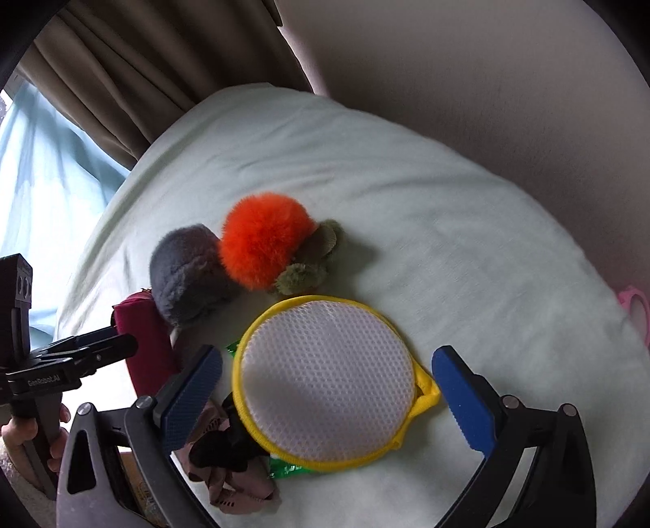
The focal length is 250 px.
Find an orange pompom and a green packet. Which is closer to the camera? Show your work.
Orange pompom: pixel (267, 226), depth ≈ 15.4 cm
Green packet: pixel (278, 468), depth ≈ 12.3 cm
Depths: 12.3 < 15.4
Closer: green packet
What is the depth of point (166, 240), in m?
0.16
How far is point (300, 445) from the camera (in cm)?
9.9
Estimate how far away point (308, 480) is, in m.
0.14
